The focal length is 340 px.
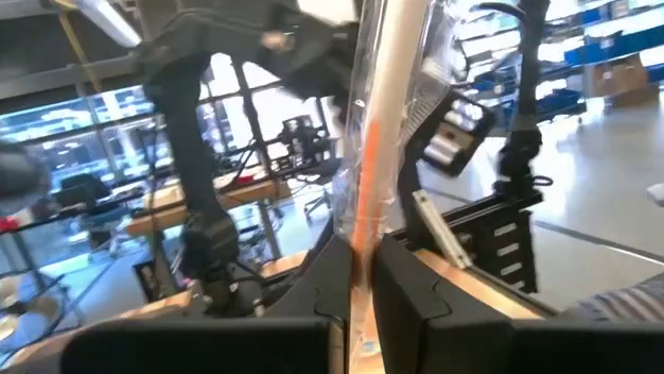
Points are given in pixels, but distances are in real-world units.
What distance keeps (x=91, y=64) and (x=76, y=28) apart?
36.5 centimetres

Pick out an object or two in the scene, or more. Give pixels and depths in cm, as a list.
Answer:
- handle (363, 255): 9.8 cm
- orange accent (366, 196): 9.3 cm

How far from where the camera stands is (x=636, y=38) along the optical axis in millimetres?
4375

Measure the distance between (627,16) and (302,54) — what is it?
5913mm

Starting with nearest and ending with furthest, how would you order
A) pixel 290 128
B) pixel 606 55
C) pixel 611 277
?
pixel 611 277
pixel 290 128
pixel 606 55

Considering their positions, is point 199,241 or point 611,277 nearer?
point 199,241

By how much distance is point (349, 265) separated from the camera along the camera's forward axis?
0.082m

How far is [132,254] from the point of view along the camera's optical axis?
371.0 cm

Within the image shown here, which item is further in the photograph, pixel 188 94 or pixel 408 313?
pixel 188 94

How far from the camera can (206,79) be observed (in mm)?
483

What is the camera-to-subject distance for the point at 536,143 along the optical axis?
0.641 m

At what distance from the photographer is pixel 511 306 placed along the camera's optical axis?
1.353ft

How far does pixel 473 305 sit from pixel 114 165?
4.382m

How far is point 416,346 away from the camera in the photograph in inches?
2.46

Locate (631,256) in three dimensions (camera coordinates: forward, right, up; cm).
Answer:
(183.0, 162.0, -37.6)

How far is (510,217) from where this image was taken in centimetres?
66.4

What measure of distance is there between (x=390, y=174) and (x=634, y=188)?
3409 mm

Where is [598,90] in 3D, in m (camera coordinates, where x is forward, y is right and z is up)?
(4.523, 3.554, 1.280)
